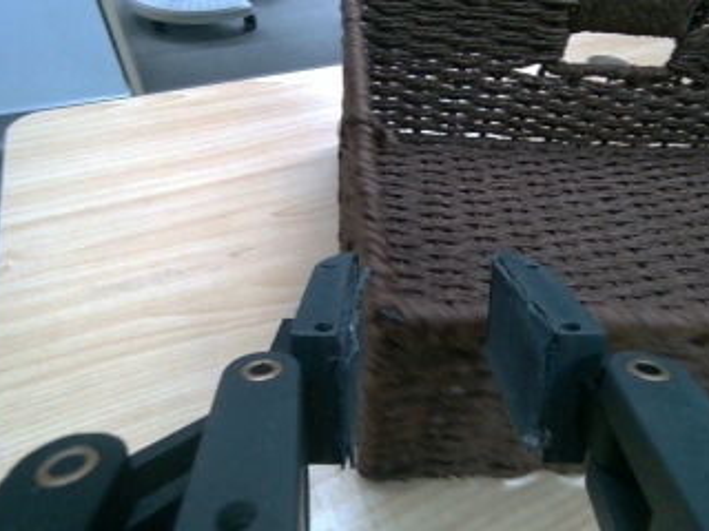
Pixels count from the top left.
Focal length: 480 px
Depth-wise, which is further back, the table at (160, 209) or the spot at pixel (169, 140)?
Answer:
The spot at pixel (169, 140)
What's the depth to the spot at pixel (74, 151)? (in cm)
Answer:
36.3 centimeters
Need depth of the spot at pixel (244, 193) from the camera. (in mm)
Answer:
336 millimeters
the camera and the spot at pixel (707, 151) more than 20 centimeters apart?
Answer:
Yes
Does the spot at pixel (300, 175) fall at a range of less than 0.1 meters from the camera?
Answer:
No
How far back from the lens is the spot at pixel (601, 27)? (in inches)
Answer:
11.7 inches
